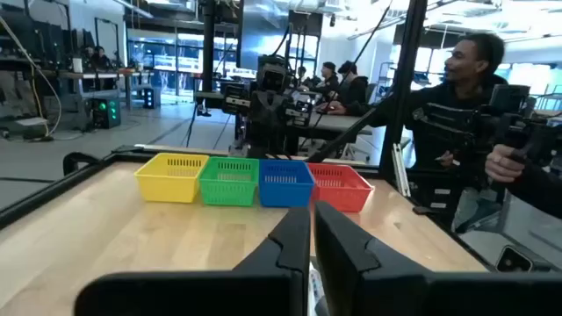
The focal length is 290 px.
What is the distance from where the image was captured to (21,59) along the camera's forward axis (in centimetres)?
334.8

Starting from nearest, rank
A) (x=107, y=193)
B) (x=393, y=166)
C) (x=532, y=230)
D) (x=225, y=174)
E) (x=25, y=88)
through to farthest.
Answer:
1. (x=107, y=193)
2. (x=225, y=174)
3. (x=393, y=166)
4. (x=532, y=230)
5. (x=25, y=88)

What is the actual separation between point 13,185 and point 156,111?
7.607 ft

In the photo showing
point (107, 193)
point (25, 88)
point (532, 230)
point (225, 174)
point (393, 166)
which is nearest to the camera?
point (107, 193)

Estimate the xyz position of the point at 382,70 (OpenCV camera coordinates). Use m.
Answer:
(1.185, -1.083, 3.387)

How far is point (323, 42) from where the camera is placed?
11.854ft

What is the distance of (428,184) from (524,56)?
12.730 feet

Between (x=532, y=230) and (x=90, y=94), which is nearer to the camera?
(x=532, y=230)

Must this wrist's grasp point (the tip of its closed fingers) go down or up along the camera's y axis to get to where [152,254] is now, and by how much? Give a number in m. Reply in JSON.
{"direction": "down", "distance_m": 0.111}

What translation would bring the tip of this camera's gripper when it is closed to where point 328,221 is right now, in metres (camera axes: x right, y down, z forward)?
(0.004, -0.001, -0.024)

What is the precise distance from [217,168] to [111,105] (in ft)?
13.010

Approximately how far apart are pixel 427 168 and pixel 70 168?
92.2 cm

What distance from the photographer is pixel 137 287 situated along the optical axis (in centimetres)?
3.6

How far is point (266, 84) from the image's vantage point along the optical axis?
603 millimetres

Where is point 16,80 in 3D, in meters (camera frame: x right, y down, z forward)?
(-3.226, -0.977, 3.402)

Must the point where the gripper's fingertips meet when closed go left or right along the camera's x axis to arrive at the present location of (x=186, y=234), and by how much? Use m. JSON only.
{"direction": "left", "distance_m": 0.162}

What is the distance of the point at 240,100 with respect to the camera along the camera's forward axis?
0.578 metres

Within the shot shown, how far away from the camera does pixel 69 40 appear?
11.765ft

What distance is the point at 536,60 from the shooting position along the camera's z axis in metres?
3.339

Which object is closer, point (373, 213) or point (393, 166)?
point (373, 213)

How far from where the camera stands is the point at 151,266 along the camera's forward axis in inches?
14.51

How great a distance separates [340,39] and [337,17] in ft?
0.900

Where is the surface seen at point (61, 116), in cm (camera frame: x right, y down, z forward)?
(-295.3, -59.6, 373.6)

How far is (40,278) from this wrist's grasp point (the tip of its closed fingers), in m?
0.386

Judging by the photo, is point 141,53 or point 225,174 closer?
point 225,174

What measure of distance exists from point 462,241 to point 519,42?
426.2 cm

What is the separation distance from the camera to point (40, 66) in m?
3.444
